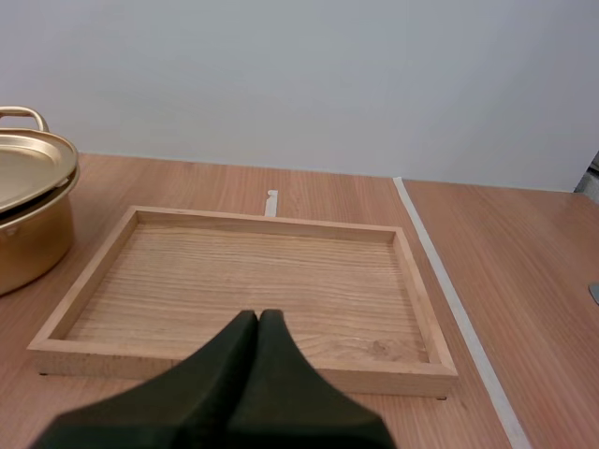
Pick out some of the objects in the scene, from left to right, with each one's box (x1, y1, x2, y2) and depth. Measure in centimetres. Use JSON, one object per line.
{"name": "gold pot lid", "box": [0, 107, 78, 212], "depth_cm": 29.4}
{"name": "gold metal pot", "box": [0, 107, 80, 295], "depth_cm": 28.6}
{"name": "wooden tray", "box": [29, 207, 457, 397], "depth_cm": 29.3}

